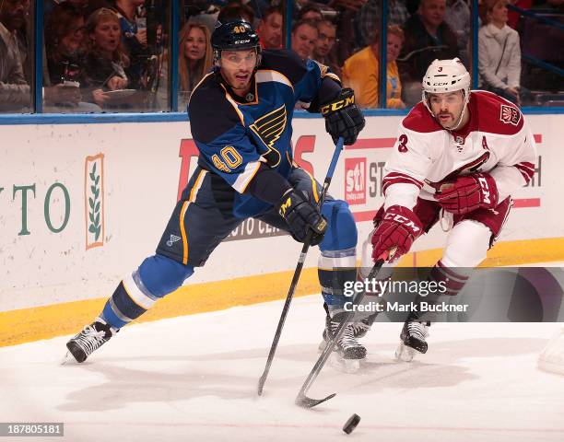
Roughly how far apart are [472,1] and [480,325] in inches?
148

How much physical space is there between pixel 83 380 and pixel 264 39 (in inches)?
145

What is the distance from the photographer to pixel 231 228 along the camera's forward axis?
7846mm

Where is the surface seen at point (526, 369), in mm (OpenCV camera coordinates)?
(869, 528, 7825)

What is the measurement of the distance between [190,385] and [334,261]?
2.44 ft

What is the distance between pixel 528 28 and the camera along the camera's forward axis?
516 inches

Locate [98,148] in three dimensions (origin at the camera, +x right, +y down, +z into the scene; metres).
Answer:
(-0.76, -0.30, 9.10)

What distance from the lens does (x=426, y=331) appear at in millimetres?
8093

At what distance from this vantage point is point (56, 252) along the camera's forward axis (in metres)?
8.80

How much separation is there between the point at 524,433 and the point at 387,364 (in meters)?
1.84

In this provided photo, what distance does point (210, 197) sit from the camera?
25.3 ft

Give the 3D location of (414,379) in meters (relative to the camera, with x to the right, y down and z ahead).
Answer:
(0.45, 0.54, 7.55)

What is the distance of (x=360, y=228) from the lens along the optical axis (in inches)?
449

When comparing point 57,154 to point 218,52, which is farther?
point 57,154

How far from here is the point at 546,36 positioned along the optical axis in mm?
13246

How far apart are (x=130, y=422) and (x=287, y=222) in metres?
0.99

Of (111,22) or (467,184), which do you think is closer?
(467,184)

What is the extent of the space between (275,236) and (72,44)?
6.20ft

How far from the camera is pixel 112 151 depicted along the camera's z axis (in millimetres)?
9246

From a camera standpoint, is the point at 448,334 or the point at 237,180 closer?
the point at 237,180

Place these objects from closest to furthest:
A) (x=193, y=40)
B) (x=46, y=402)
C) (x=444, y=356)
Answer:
1. (x=46, y=402)
2. (x=444, y=356)
3. (x=193, y=40)

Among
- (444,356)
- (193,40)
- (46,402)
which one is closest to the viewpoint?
(46,402)

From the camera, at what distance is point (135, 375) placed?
7.69 m
